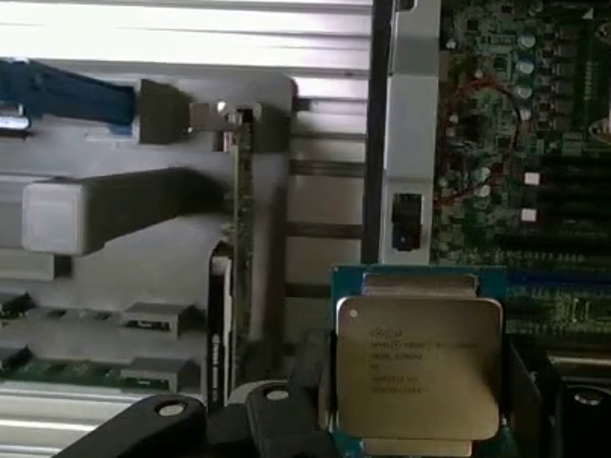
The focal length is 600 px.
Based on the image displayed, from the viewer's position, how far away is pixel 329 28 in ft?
1.177

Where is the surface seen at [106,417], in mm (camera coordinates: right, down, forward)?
(-127, 121, 409)

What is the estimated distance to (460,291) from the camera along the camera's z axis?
13.6 centimetres

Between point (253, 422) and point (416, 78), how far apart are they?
13.2 centimetres

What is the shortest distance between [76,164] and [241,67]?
120mm

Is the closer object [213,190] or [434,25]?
[434,25]

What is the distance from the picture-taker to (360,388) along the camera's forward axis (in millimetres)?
138

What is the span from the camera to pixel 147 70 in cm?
38.1

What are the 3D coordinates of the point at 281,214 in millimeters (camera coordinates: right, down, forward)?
(-15, -9, 382)

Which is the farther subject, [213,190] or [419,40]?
[213,190]

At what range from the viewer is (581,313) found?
0.349 metres

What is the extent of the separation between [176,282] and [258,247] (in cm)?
5.5

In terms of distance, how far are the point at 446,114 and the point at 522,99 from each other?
4.5 centimetres

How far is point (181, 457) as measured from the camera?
0.098m

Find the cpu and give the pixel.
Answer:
[419, 370]

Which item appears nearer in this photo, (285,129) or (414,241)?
(414,241)

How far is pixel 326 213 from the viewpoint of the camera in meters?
0.379

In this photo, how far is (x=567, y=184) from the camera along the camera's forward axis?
0.335m
